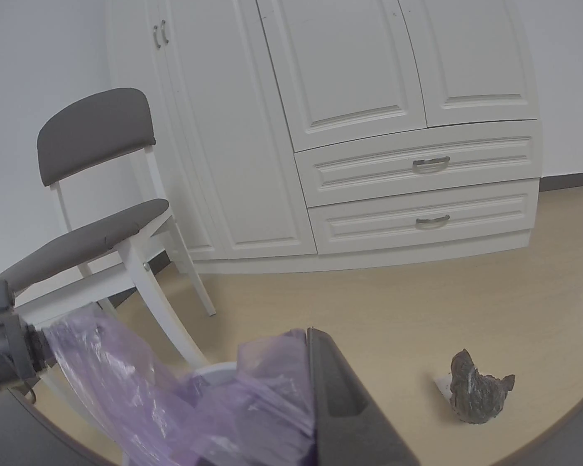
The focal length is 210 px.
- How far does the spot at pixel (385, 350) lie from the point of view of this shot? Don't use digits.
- four hundred forty-six millimetres
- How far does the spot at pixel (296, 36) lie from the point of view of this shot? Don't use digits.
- four hundred seventy-nine millimetres
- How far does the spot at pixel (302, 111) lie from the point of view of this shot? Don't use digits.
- five hundred seventy-seven millimetres
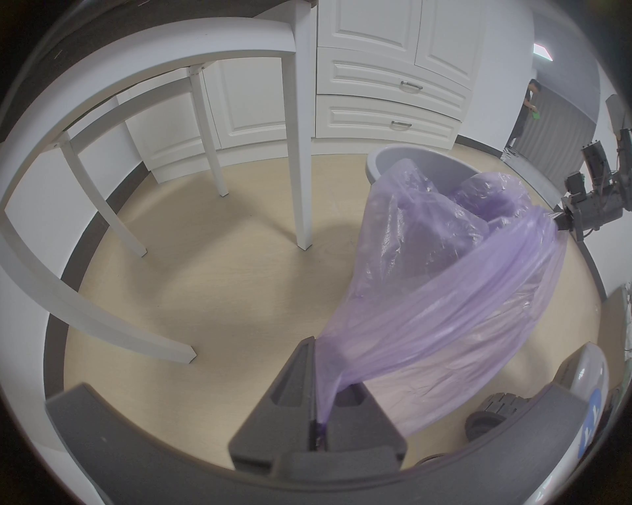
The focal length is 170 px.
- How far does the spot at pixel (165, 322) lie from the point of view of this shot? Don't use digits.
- two hundred seventy-six millimetres
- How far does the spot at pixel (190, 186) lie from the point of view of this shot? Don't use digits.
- five hundred eighty-four millimetres
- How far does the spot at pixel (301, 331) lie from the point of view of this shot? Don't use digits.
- two hundred eighty-nine millimetres
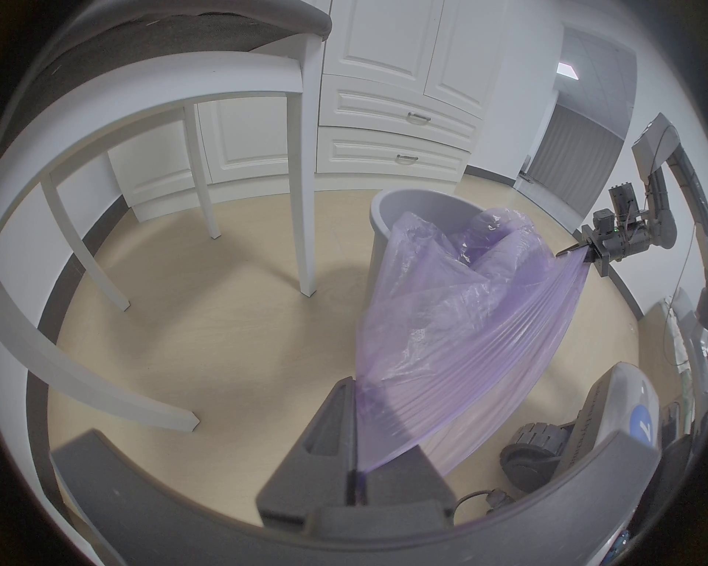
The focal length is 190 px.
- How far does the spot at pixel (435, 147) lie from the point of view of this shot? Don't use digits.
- seven hundred twenty-seven millimetres
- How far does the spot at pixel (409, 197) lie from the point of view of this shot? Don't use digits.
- two hundred seventy-four millimetres
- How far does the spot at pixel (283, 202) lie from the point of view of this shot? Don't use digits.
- six hundred seventy millimetres
